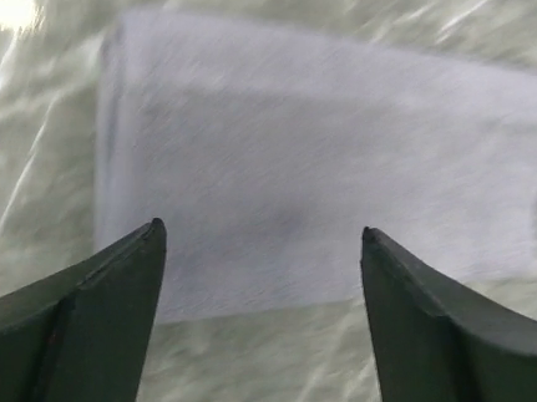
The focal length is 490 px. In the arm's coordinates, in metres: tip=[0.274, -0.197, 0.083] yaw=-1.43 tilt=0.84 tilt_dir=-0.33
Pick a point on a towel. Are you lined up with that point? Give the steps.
Towel: at (320, 176)
Where the gripper would land, going straight down: (191, 193)
Gap right in the picture ≈ 0.066 m
Gap up in the picture ≈ 0.004 m
Picture right, in the arm's axes = (cos(yaw), sin(yaw)) = (cos(-1.43), sin(-1.43)) = (0.140, -0.990)
Picture up, in the arm's axes = (-sin(yaw), cos(yaw)) = (0.990, 0.140)
Move = gap right × picture right + gap up × picture up = 0.066 × (0.140, -0.990) + 0.004 × (0.990, 0.140) = (0.013, -0.065) m
Target = tip + move = (0.274, -0.197) + (0.013, -0.065) = (0.287, -0.262) m
Distance to move = √(0.013² + (-0.065)²) = 0.066 m
Lined up (within 0.02 m)? 0.066 ≥ 0.02, so no
